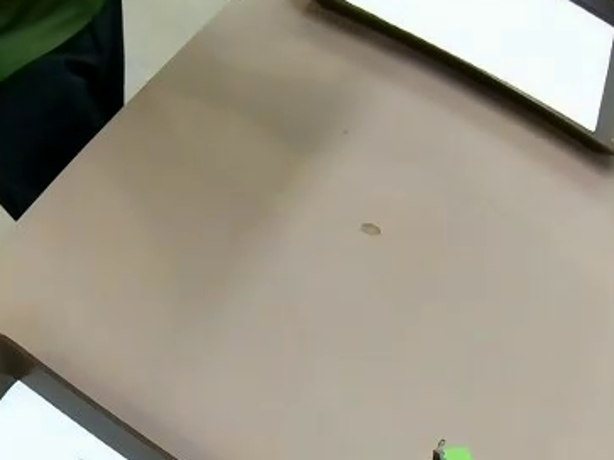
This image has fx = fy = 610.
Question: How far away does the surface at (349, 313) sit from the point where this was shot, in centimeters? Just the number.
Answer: 45.2

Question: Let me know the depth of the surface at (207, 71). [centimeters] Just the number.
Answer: 54.9

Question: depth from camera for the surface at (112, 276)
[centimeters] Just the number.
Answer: 44.0

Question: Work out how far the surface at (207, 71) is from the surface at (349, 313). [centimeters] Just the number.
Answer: 26.0

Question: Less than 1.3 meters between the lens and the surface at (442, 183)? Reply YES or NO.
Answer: YES.

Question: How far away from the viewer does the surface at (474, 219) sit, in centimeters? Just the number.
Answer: 51.0

